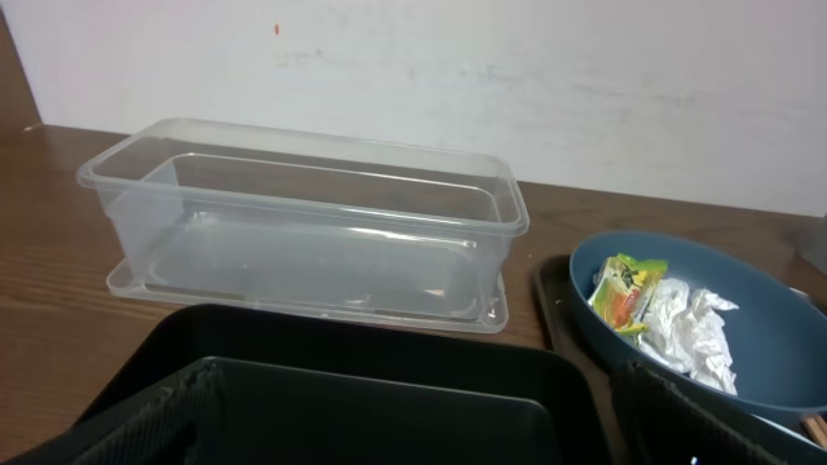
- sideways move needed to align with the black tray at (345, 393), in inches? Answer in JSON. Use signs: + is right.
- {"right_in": -1.8}
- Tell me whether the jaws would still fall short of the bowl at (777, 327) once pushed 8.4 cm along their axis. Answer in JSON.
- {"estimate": true}
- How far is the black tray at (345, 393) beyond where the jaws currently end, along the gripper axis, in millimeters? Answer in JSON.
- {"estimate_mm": 132}
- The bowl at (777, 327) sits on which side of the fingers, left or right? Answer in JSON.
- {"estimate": "right"}
